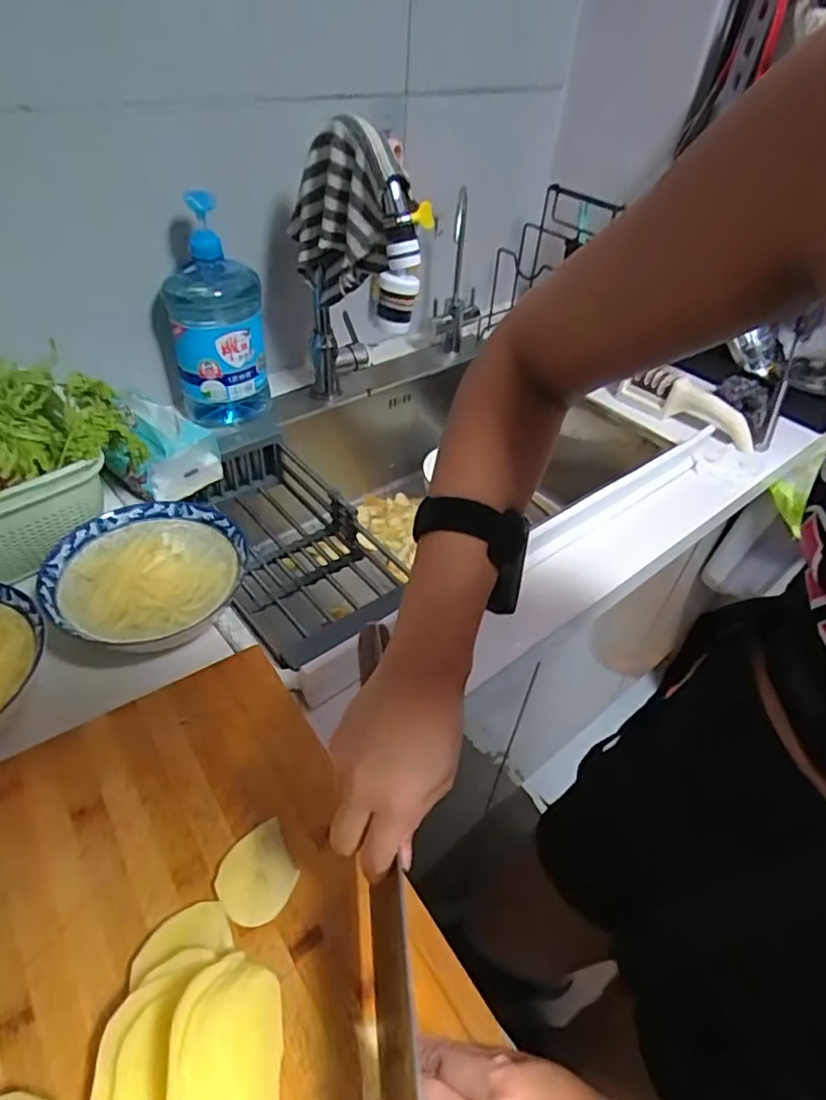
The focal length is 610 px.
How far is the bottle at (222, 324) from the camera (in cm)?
74.7
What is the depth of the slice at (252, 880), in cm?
41.1
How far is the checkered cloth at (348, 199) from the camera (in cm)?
66.4
